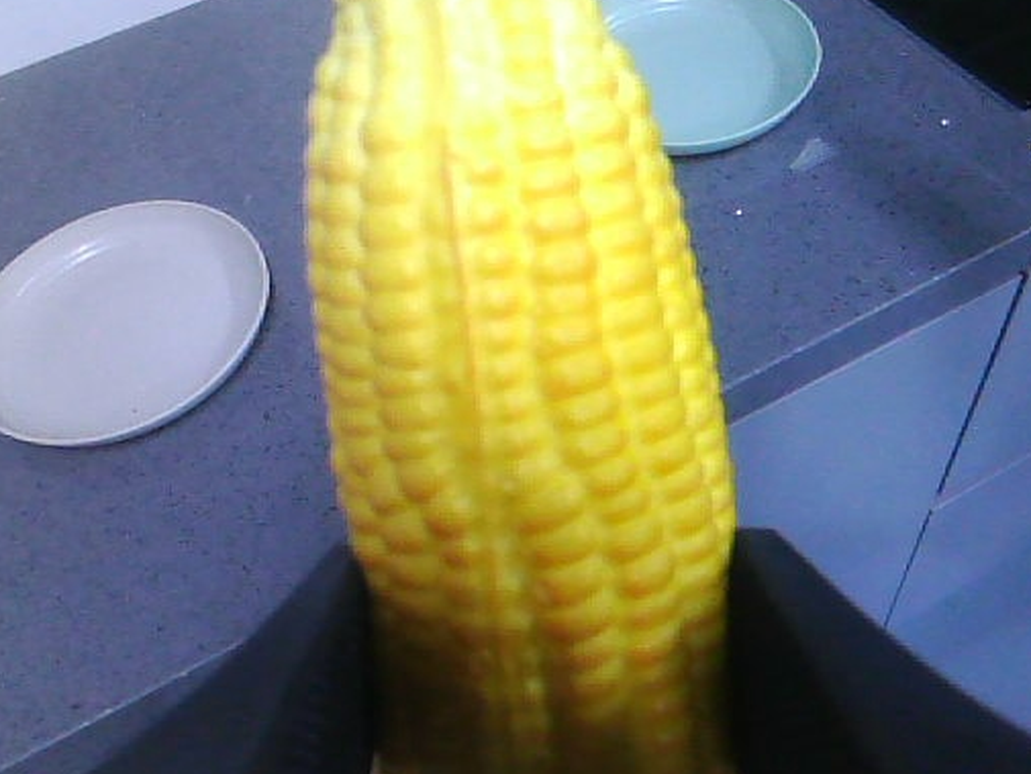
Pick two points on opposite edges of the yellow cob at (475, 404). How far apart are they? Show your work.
Real span ~ 4.1 cm
Opposite edges: (330, 424), (717, 373)
Span in pixels = sqrt((717 - 330)**2 + (424 - 373)**2) = 390 px
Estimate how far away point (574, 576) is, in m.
0.097
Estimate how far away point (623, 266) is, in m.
0.096
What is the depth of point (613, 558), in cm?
9.8
